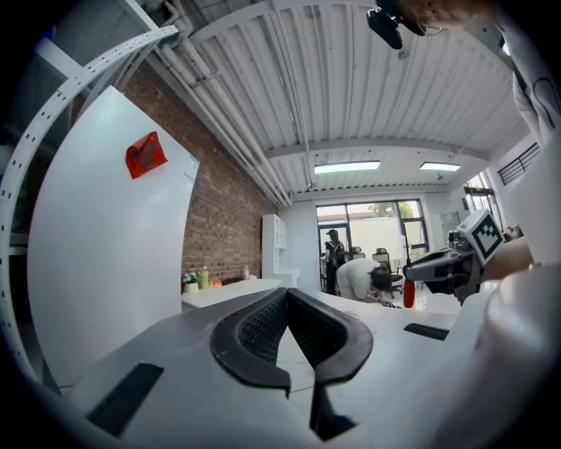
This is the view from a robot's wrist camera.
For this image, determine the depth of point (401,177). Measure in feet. approx. 9 feet
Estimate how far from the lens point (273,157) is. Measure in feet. approx. 7 feet
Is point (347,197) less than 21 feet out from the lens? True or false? true
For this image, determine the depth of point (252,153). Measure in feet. approx. 7 feet
